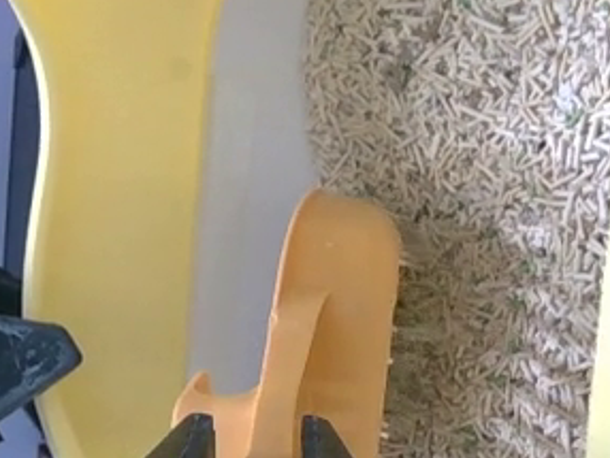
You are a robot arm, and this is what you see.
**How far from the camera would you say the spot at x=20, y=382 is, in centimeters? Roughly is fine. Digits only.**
24

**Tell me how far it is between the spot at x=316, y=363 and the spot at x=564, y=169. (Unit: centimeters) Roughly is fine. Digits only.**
9

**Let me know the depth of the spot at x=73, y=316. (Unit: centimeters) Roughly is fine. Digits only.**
29

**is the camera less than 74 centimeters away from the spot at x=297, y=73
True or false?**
true

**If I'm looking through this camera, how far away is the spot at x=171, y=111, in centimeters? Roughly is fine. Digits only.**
31

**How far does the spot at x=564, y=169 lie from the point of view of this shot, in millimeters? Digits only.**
238

